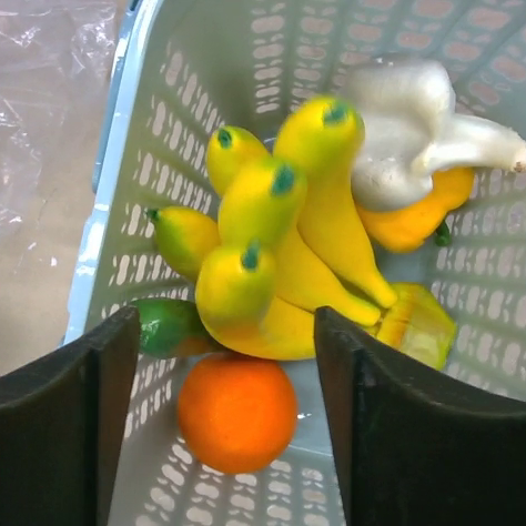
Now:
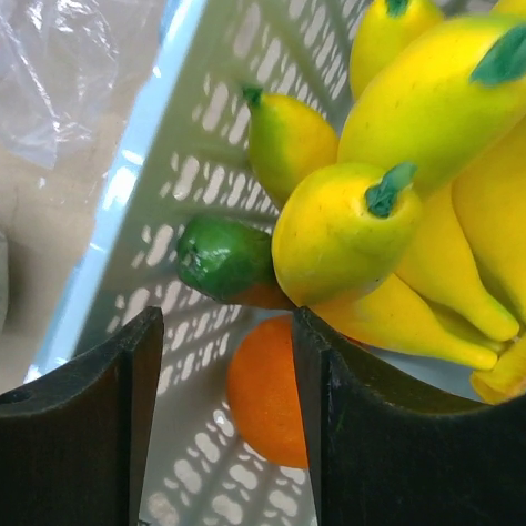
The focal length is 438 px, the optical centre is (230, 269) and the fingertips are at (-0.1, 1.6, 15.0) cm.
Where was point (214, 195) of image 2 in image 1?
[142, 275]
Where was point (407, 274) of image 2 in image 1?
[292, 298]
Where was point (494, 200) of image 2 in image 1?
[328, 234]
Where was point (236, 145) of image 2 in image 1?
[150, 238]
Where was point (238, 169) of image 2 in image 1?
[154, 252]
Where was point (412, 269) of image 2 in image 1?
[293, 293]
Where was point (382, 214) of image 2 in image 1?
[253, 270]
